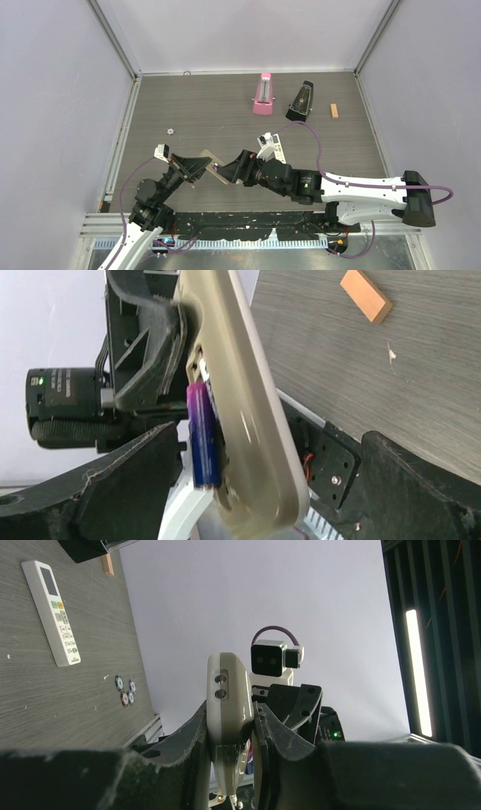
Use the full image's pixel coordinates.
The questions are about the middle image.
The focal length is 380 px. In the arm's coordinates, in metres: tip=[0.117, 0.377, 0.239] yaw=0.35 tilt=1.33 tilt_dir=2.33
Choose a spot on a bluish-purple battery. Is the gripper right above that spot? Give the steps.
Bluish-purple battery: at (201, 433)
Spot straight below the gripper: (266, 437)
Gap right in the image ≈ -0.011 m
Gap up in the image ≈ 0.001 m
Image right, in the arm's axes = (cos(yaw), sin(yaw)) = (cos(0.35), sin(0.35)) = (0.939, 0.343)
Image up, in the arm's axes = (-sin(yaw), cos(yaw)) = (-0.343, 0.939)
Move = gap right × image right + gap up × image up = -0.011 × (0.939, 0.343) + 0.001 × (-0.343, 0.939) = (-0.011, -0.003) m
Target = tip + move = (0.117, 0.377) + (-0.011, -0.003) = (0.106, 0.374) m
Length of the move = √((-0.011)² + (-0.003)²) = 0.011 m
Lined up (within 0.02 m)? 0.011 < 0.02, so yes
